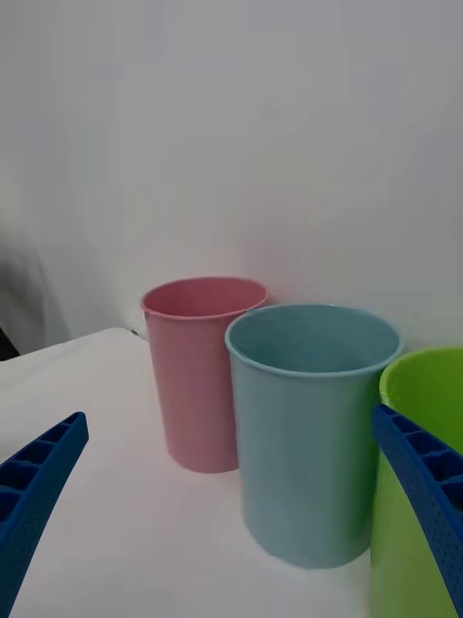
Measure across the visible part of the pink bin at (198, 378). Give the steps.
Actual span ≈ 26.0 cm
Edge pixels: (174, 460), (209, 277)
Span in the image = √((209 − 174)² + (460 − 277)²) = 186 px
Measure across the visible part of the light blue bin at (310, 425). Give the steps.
Actual span ≈ 26.9 cm
Edge pixels: (314, 304), (314, 568)
Span in the image = 568 − 304 = 264 px
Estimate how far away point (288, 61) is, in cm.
41.4
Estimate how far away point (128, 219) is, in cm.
80.5
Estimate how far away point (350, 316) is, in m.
0.413
